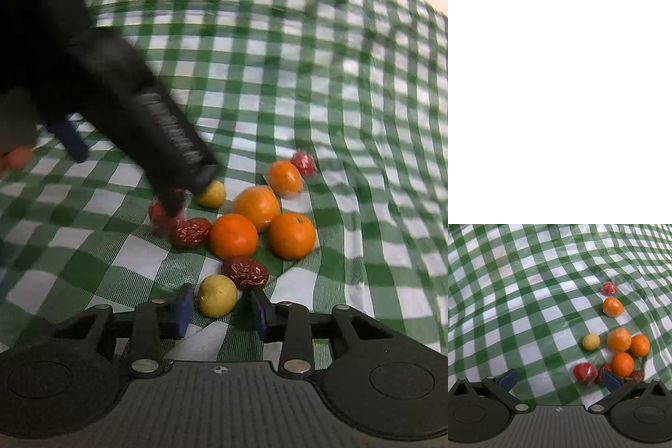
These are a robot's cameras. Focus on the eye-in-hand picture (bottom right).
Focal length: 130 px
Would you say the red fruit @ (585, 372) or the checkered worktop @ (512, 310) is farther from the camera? the checkered worktop
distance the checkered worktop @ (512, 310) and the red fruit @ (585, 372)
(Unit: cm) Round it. 18 cm
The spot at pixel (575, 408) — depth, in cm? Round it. 6 cm
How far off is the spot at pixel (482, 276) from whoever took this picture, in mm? 262 mm
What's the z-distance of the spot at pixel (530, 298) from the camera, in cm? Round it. 26 cm
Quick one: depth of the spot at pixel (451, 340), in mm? 221 mm
